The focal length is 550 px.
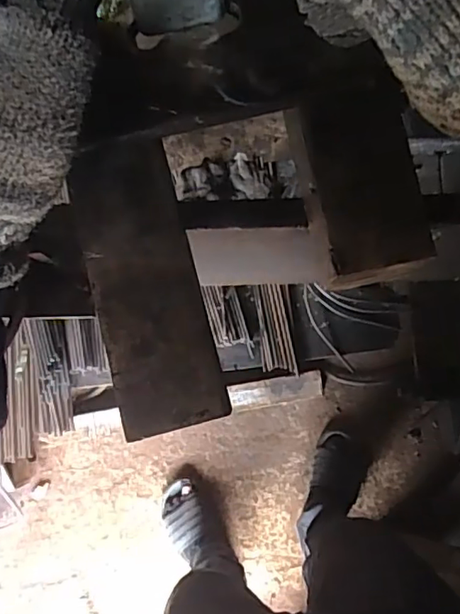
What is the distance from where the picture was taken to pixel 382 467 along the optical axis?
1208 millimetres

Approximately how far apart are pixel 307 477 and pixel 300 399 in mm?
173

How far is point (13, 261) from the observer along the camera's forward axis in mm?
220

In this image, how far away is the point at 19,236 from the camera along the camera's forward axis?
216 millimetres

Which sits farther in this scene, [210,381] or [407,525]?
[407,525]

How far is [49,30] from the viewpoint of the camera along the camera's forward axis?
0.165 metres

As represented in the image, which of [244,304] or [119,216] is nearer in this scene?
[119,216]

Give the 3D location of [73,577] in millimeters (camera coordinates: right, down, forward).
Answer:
(-339, 586, 1212)

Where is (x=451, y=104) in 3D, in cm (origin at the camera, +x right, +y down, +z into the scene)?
(6.7, -6.1, 16.6)

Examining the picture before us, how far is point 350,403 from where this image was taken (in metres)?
1.211

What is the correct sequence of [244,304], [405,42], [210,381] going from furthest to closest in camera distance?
[244,304], [210,381], [405,42]

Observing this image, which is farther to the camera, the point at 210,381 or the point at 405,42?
the point at 210,381

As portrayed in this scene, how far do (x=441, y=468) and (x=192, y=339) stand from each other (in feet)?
3.508

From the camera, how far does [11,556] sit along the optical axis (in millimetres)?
1211

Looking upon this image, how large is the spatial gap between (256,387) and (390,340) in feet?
1.289

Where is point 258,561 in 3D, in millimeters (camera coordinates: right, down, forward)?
(61, 544, 1192)

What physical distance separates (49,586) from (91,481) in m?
0.236

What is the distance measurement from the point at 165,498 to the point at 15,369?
0.526 metres

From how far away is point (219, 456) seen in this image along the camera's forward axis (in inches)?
48.09

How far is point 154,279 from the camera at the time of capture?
0.855 feet

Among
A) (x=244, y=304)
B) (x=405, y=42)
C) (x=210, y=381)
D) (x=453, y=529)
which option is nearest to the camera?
(x=405, y=42)

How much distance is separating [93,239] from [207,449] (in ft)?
3.350

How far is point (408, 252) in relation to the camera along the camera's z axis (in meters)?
0.258
